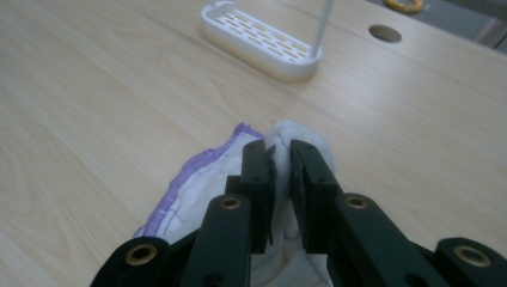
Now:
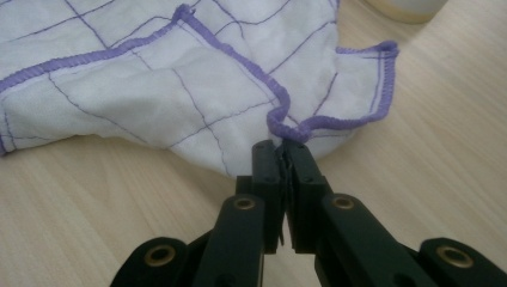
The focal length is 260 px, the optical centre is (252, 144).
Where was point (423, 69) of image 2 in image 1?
[311, 114]
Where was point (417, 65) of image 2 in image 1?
[306, 111]
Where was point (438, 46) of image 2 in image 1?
[320, 95]
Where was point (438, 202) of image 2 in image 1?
hidden
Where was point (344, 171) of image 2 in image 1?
hidden
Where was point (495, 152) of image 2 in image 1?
[367, 164]
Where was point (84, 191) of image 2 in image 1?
[48, 252]
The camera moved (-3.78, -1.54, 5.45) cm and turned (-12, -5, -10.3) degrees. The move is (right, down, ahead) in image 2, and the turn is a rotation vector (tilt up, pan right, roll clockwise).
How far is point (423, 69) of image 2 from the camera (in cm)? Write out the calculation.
In image 1: (311, 114)
Lens distortion: small
Corrected for the turn = (311, 114) rotated by (12, 5, 10.3) degrees = (348, 70)
Disparity in x = 348 − 423 = -75 px
Pixels from centre = 348 − 252 = 96 px
Depth = (focal length × move right − pixels from centre × move ahead) / disparity = (260 × (-3.78) − 96 × 5.45) / (-75) = (-982.8 − 523.2) / (-75) = -1506 / (-75) = 20.1 cm
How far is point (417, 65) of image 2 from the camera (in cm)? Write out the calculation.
In image 1: (306, 111)
Lens distortion: small
Corrected for the turn = (306, 111) rotated by (12, 5, 10.3) degrees = (344, 65)
Disparity in x = 344 − 417 = -73 px
Pixels from centre = 344 − 252 = 92 px
Depth = (focal length × move right − pixels from centre × move ahead) / disparity = (260 × (-3.78) − 92 × 5.45) / (-73) = (-982.8 − 501.4) / (-73) = -1484.2 / (-73) = 20.3 cm
